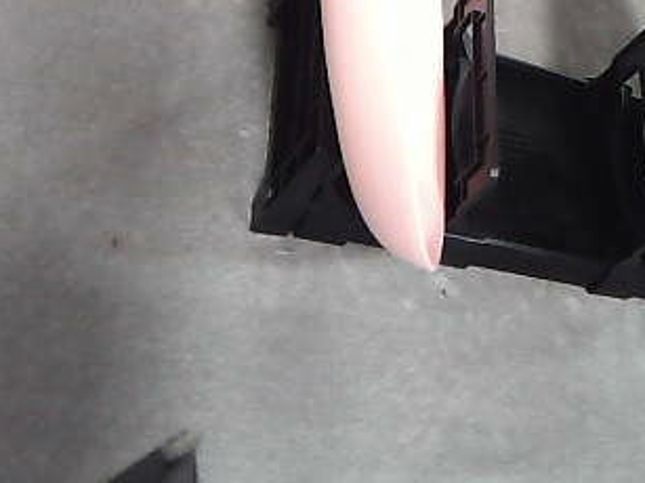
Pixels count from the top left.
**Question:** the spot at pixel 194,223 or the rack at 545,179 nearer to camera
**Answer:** spot at pixel 194,223

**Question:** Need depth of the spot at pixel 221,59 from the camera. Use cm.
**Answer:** 43.6

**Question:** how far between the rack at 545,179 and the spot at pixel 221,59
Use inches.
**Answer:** 6.6

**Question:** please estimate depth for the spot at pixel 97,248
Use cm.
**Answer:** 38.4

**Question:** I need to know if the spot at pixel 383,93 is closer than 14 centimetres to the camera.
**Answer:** No

